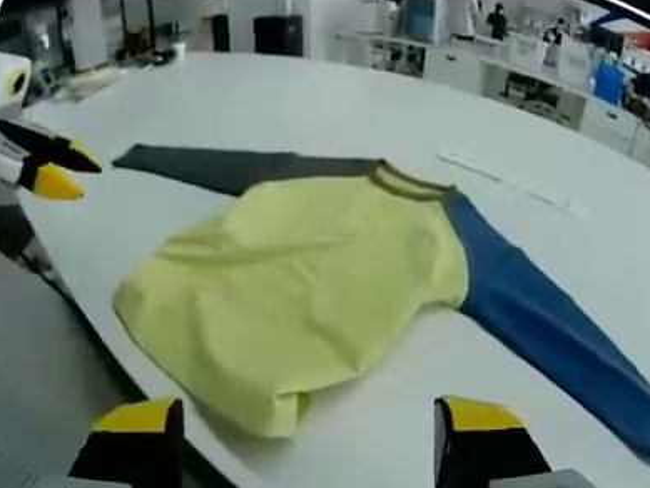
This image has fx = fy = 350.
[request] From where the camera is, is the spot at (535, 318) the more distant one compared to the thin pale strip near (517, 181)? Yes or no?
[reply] no
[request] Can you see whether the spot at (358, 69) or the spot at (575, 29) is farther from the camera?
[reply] the spot at (575, 29)
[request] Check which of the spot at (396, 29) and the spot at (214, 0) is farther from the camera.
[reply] the spot at (214, 0)
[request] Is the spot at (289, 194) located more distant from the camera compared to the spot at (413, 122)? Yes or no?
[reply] no
